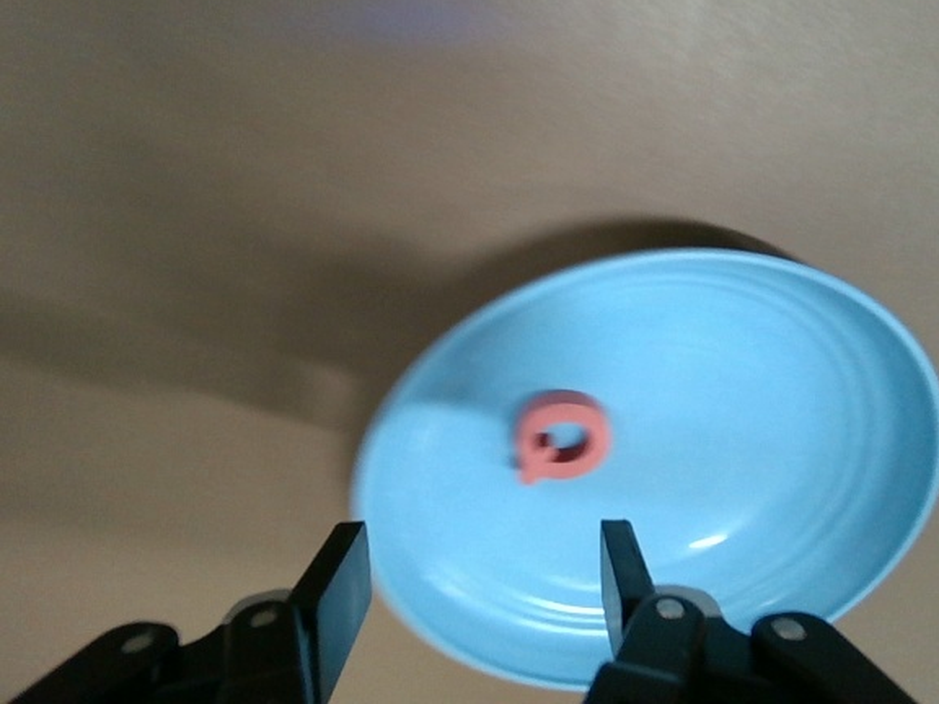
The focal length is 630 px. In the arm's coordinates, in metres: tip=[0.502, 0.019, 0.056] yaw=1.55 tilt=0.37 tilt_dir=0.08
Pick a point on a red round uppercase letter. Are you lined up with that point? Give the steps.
Red round uppercase letter: pixel (563, 434)
Spot straight below the gripper: (484, 424)
Gap right in the picture ~ 0.026 m
Gap up in the picture ~ -0.004 m
Picture right, in the arm's axes = (cos(yaw), sin(yaw)) = (cos(1.55), sin(1.55)) = (0.021, 1.000)
Picture up, in the arm's axes = (-sin(yaw), cos(yaw)) = (-1.000, 0.021)
Move = gap right * picture right + gap up * picture up = 0.026 * (0.021, 1.000) + (-0.004) * (-1.000, 0.021) = (0.005, 0.026) m
New position = tip + move = (0.502, 0.019) + (0.005, 0.026) = (0.507, 0.045) m
Length of the move = sqrt(0.005**2 + 0.026**2) = 0.026 m
Lined up (within 0.02 m)? 0.026 >= 0.02, so no
